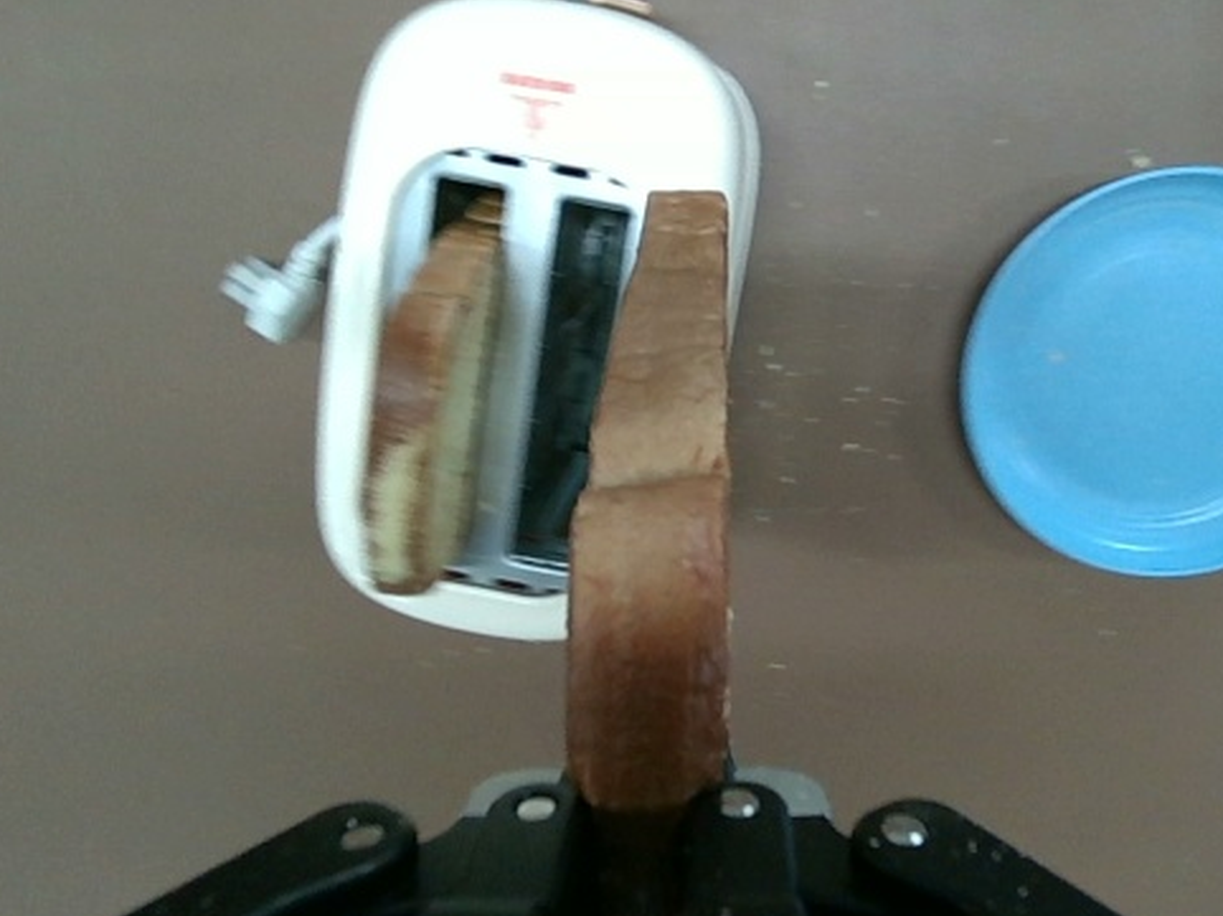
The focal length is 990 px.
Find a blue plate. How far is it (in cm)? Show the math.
Position in the image: (1183, 359)
Opposite edges: (1181, 168), (1181, 574)
Size in pixels = 574 − 168 = 406 px
Real size ≈ 19.7 cm
Distance = focal length × real size / size in pixels = 990 × 19.7 / 406 = 48.0 cm
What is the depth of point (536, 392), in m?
0.337
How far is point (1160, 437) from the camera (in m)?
0.484
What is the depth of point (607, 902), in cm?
11.9
